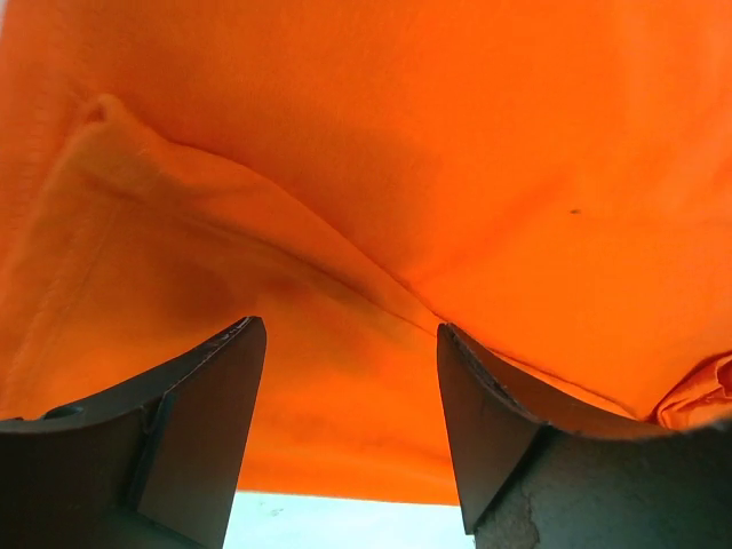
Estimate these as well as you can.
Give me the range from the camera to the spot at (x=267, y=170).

The spot at (x=267, y=170) sits about 14.1 centimeters away.

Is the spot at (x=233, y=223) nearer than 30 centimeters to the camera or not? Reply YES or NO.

YES

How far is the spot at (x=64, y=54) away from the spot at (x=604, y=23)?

The distance is about 16.4 centimeters.

